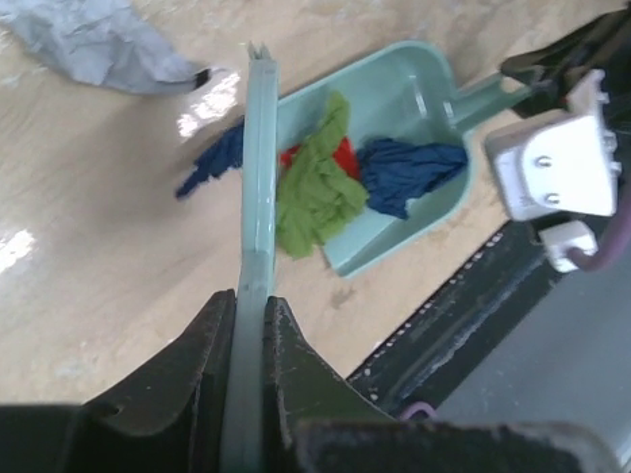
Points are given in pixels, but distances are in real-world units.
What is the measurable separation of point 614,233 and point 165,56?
0.23 m

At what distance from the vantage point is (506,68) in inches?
14.52

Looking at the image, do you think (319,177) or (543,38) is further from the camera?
(543,38)

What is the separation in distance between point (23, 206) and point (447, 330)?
0.37 m

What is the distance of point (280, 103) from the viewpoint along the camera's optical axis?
1.090 feet

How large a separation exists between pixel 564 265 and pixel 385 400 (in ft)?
0.90

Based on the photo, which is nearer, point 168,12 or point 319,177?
point 168,12

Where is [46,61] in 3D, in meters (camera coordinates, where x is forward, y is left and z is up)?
(0.253, 0.136, 0.089)

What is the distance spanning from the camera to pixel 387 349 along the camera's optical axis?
0.46m

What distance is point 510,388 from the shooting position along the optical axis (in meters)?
0.58

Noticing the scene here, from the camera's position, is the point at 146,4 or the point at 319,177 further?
the point at 319,177

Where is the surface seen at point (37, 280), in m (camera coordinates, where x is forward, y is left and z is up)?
(0.285, 0.156, -0.025)

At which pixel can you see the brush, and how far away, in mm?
(260, 187), 163 mm

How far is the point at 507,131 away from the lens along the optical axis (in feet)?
0.84

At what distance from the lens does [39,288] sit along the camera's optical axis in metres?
0.29

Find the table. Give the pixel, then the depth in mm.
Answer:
[41, 160], 267 mm

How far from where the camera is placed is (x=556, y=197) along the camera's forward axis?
24.7 centimetres

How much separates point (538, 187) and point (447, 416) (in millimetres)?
355

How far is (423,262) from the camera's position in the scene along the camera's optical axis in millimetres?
458
